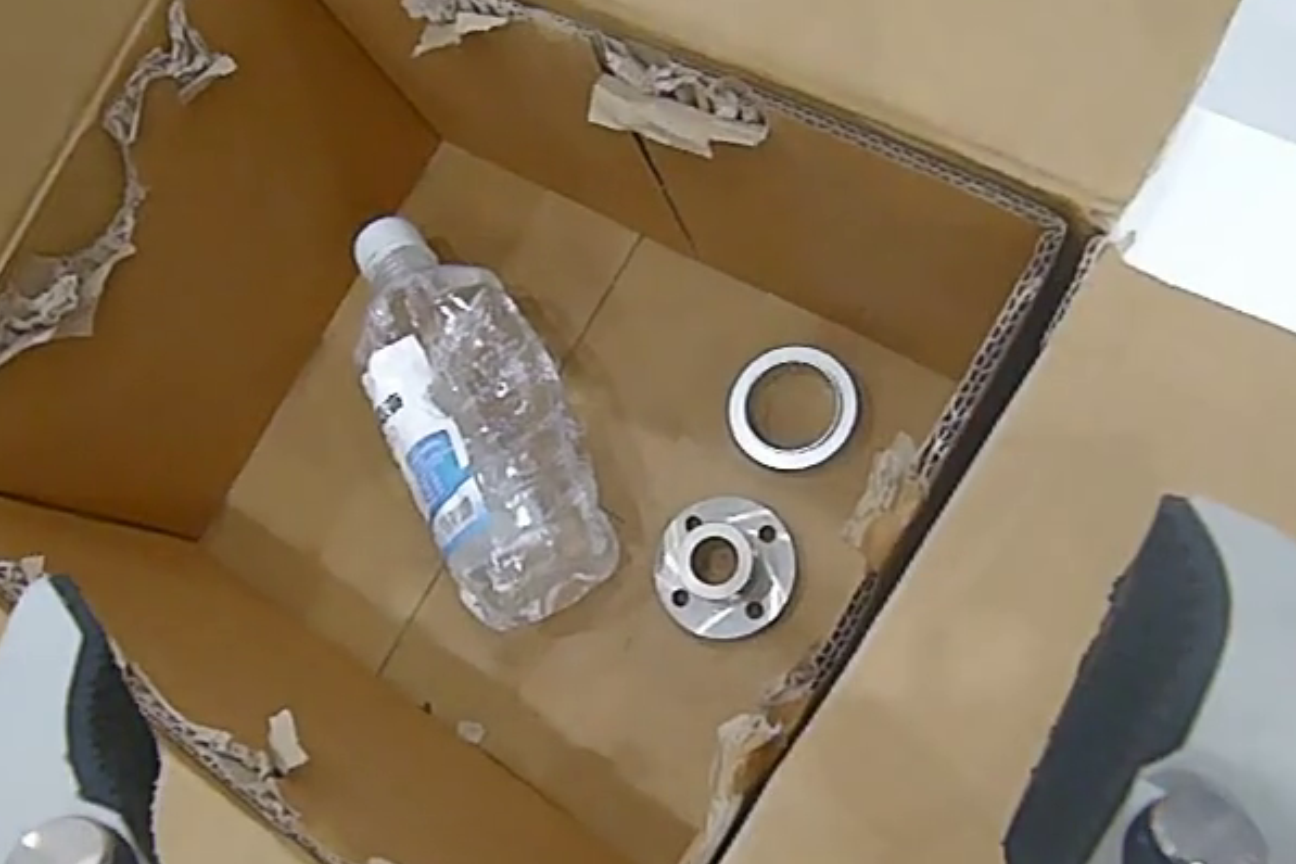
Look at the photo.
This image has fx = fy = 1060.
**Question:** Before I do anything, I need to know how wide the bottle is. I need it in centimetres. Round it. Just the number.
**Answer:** 7

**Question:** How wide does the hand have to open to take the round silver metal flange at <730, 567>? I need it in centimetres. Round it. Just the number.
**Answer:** 6

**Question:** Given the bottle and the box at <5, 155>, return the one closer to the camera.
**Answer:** box

